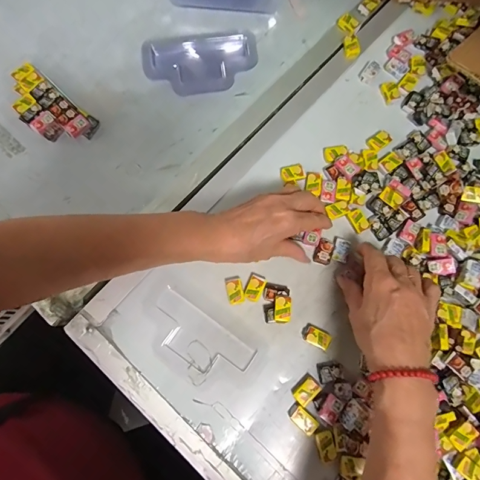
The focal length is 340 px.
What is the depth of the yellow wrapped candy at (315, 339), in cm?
36.0
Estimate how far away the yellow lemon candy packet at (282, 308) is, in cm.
35.5
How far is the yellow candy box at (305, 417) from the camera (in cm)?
34.2
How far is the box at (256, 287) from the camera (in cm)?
36.9
